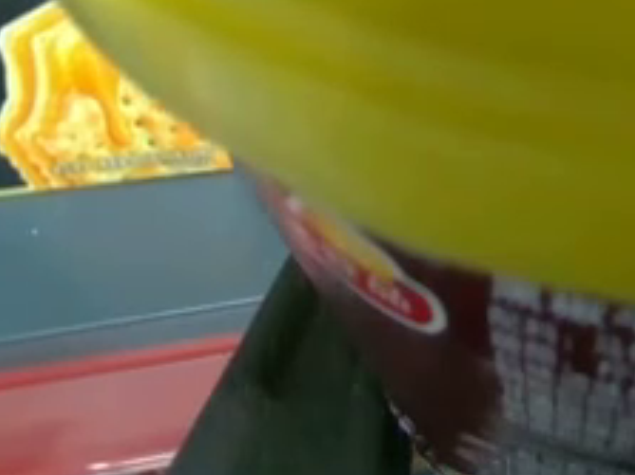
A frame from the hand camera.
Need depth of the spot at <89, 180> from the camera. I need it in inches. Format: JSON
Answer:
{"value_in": 13.3}
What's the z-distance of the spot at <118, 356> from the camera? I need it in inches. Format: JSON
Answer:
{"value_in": 11.8}
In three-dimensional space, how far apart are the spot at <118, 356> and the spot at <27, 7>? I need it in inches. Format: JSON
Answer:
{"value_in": 4.1}
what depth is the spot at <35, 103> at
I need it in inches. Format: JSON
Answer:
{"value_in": 12.4}
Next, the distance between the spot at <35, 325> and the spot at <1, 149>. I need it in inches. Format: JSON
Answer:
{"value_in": 2.4}
